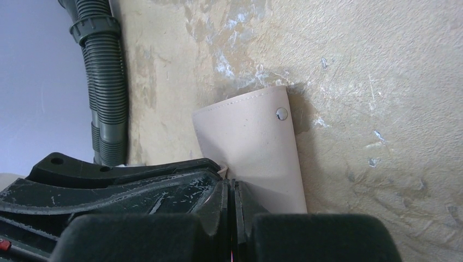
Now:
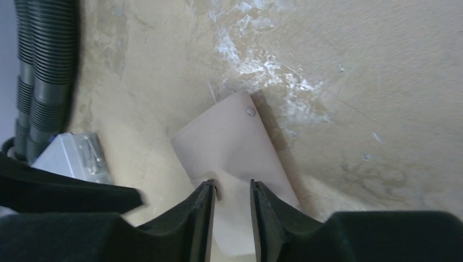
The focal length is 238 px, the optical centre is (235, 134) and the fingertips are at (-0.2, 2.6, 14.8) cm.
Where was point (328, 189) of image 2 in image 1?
[338, 206]
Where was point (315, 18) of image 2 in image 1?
[291, 16]
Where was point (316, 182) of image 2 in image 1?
[324, 198]
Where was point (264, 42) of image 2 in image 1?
[252, 53]
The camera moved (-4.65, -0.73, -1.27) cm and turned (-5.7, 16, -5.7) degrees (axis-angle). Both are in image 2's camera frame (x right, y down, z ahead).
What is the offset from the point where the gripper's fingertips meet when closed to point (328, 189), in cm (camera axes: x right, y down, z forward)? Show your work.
Match in image 1: (338, 206)
Lens distortion: small
Without the rotation = (338, 206) rotated by (5.7, -16, 5.7) degrees = (259, 182)
Disparity in x = 259 - 328 = -69 px
Pixels from centre = 259 - 235 = 24 px
Depth = (focal length * move right - pixels from centre * move ahead) / disparity = (238 * (-4.65) - 24 * (-1.27)) / (-69) = (-1106.7 - (-30.48)) / (-69) = -1076.22 / (-69) = 15.6 cm
Right of the camera = (x - centre x) * depth / focal length = (328 - 235) * 15.6 / 238 = 6.1 cm
Down from the camera = (y - centre y) * depth / focal length = (189 - 134) * 15.6 / 238 = 3.6 cm
Offset = (right, down, depth) - fingertips = (6.1, 3.6, 15.6) - (-0.2, 2.6, 14.8) = (6.3, 1.0, 0.8) cm
Between the fingers? no
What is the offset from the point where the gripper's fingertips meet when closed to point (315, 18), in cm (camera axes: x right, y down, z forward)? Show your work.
Match in image 1: (291, 16)
Lens distortion: small
Without the rotation = (291, 16) rotated by (5.7, -16, 5.7) degrees = (238, -7)
Disparity in x = 238 - 315 = -77 px
Pixels from centre = 238 - 235 = 3 px
Depth = (focal length * move right - pixels from centre * move ahead) / disparity = (238 * (-4.65) - 3 * (-1.27)) / (-77) = (-1106.7 - (-3.81)) / (-77) = -1102.89 / (-77) = 14.3 cm
Right of the camera = (x - centre x) * depth / focal length = (315 - 235) * 14.3 / 238 = 4.8 cm
Down from the camera = (y - centre y) * depth / focal length = (18 - 134) * 14.3 / 238 = -7.0 cm
Offset = (right, down, depth) - fingertips = (4.8, -7.0, 14.3) - (-0.2, 2.6, 14.8) = (5.0, -9.6, -0.5) cm
Between the fingers? no
